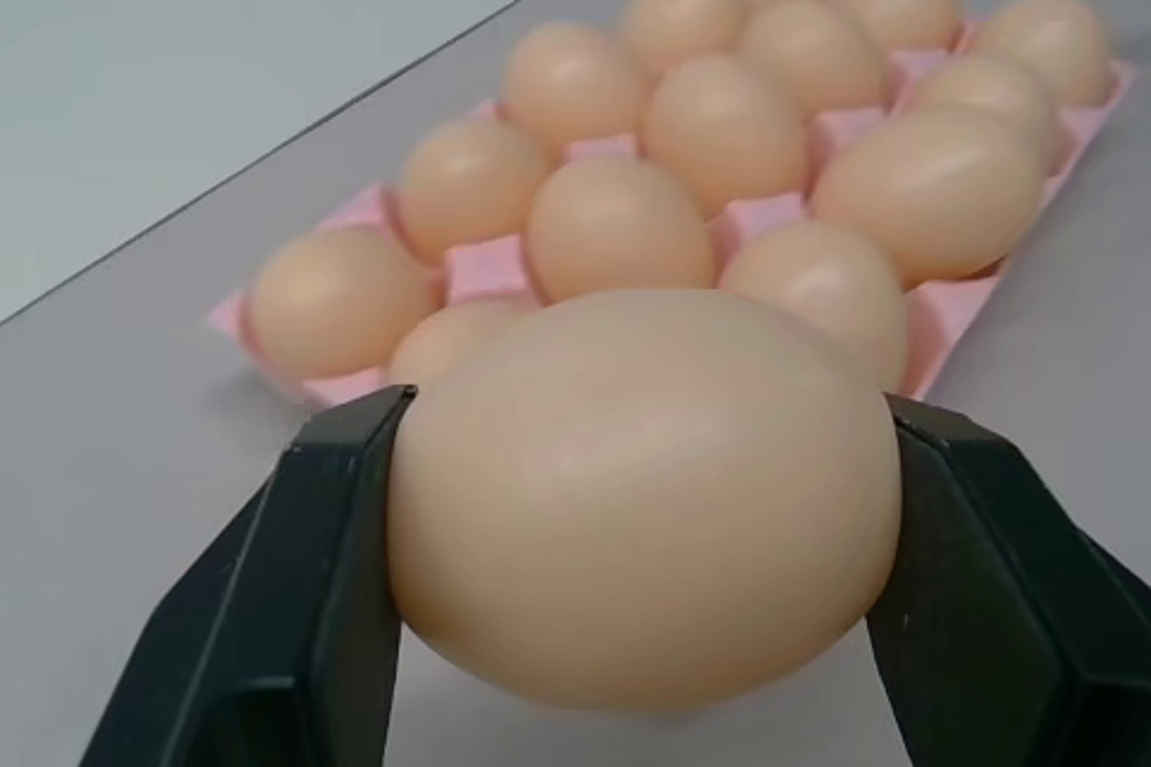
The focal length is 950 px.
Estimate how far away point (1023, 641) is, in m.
0.066
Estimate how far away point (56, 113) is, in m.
0.328
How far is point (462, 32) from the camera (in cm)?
35.2
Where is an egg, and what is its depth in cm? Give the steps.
Pixel: (939, 185)
Edges: (865, 135), (1011, 246)
Size in pixels = sqrt((1011 - 865)**2 + (246 - 135)**2) = 183 px
Actual size ~ 3.9 cm
Distance from the camera = focal length * actual size / size in pixels = 950 * 3.9 / 183 = 20.2 cm
